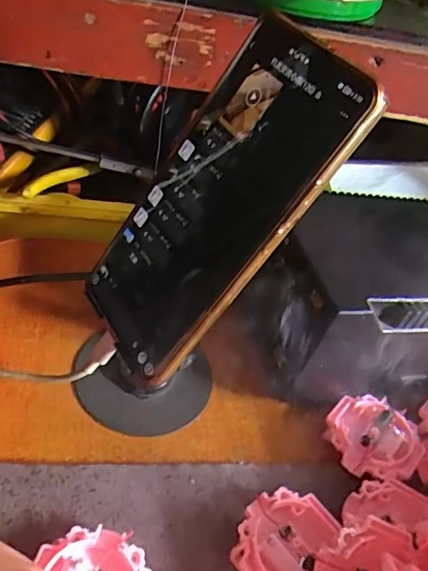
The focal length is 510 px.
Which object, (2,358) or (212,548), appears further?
(2,358)

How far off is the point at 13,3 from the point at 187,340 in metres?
0.205

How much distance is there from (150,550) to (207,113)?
0.206 metres

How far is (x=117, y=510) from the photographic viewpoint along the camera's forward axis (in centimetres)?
25.0

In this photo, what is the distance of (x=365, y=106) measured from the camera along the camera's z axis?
0.184m

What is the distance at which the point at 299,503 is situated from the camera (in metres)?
0.257

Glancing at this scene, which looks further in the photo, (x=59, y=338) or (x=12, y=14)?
(x=59, y=338)

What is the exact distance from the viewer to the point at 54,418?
0.283 m

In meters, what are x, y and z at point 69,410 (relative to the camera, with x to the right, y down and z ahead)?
(-0.082, 0.070, 0.288)

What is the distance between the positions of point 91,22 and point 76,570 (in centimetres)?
27.6

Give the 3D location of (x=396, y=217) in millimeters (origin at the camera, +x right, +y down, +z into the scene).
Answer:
(165, -62, 459)

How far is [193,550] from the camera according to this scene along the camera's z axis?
0.246 metres

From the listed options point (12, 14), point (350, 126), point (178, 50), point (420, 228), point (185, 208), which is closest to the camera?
point (350, 126)

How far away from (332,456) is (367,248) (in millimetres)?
237

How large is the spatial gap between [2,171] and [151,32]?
0.666 ft

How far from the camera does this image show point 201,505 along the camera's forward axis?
26.1 centimetres

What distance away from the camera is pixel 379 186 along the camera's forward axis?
1.284 ft

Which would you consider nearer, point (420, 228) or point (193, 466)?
point (193, 466)

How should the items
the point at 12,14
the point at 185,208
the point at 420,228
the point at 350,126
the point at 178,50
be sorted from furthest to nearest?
the point at 420,228 → the point at 178,50 → the point at 12,14 → the point at 185,208 → the point at 350,126

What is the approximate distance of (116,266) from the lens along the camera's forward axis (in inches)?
10.35

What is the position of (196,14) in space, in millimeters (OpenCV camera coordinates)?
(-10, -157, 287)

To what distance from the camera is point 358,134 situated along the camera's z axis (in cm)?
18.9

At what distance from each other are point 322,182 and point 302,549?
17.0 centimetres
